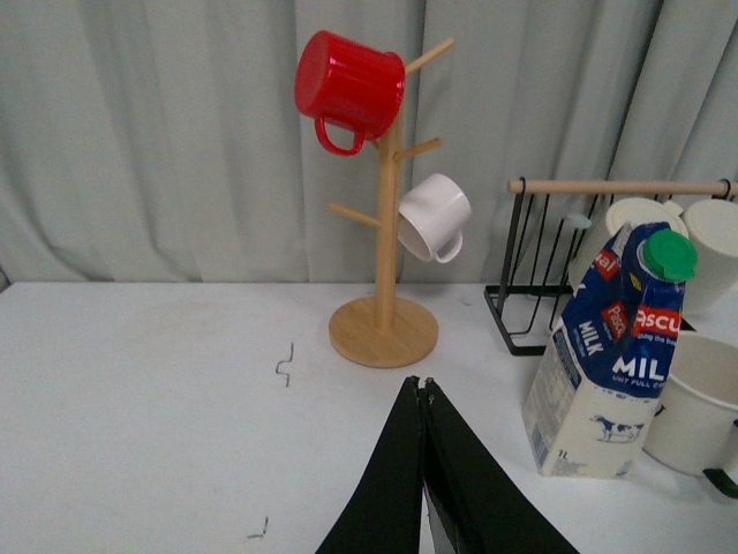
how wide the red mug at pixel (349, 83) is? 3.6 in.
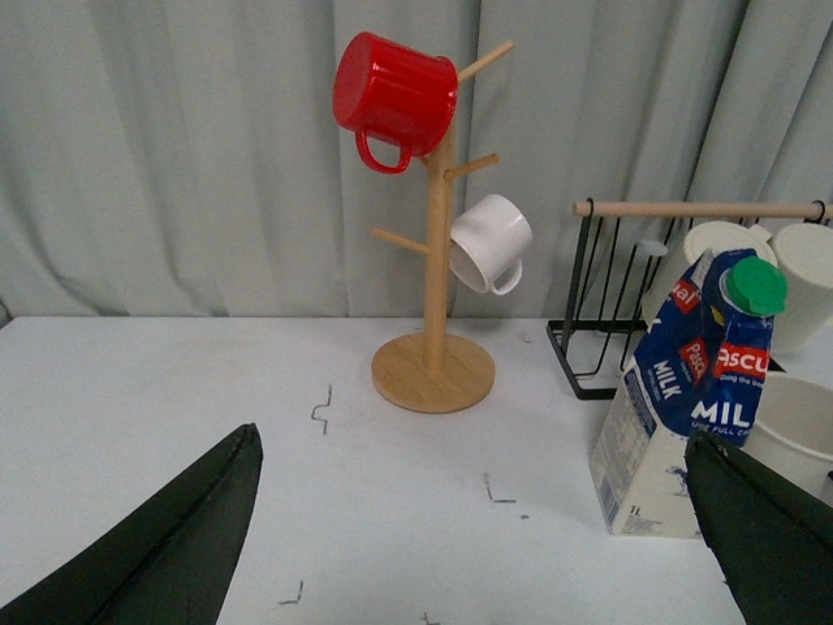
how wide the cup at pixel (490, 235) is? 3.5 in.
